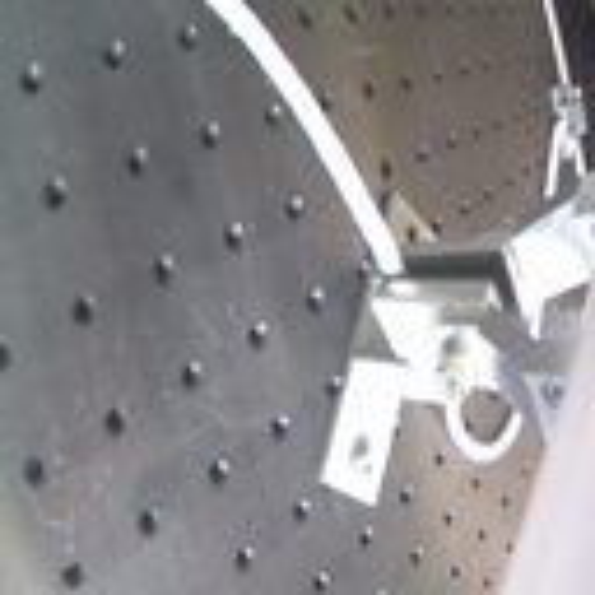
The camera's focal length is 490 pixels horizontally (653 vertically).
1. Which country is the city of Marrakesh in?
Morocco
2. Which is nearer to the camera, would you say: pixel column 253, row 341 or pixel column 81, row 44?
Pixel column 81, row 44
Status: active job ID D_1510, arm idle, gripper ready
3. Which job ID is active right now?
D_1510
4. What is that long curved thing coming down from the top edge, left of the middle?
It looks like a white cable or thin tube.
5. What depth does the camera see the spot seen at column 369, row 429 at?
7.0 inches
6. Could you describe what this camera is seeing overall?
The view is tilted and a bit blurry, showing a dark grey surface covered with regular rows of small holes. Shiny silver brackets sit toward the right, with white cord-like pieces around them. A pale, smooth shape fills the lower right corner.
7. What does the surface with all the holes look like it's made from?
Grey metal
